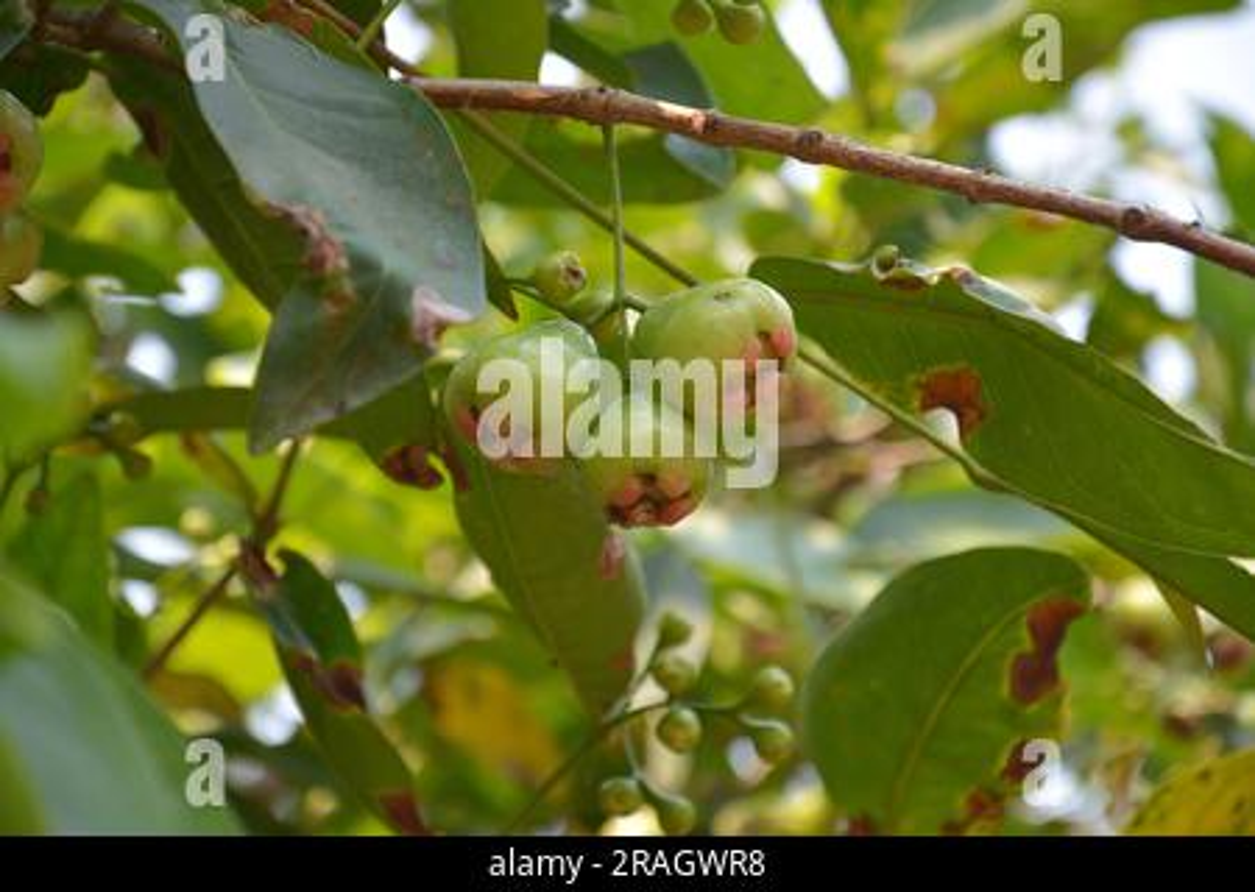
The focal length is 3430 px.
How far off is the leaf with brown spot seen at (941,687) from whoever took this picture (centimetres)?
78.5 cm

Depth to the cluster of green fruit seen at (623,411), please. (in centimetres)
61.0 cm

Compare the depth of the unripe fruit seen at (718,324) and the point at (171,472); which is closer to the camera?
the unripe fruit seen at (718,324)

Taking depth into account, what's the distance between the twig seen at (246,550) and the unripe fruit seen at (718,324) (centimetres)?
19.7 cm

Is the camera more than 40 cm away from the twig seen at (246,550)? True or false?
true

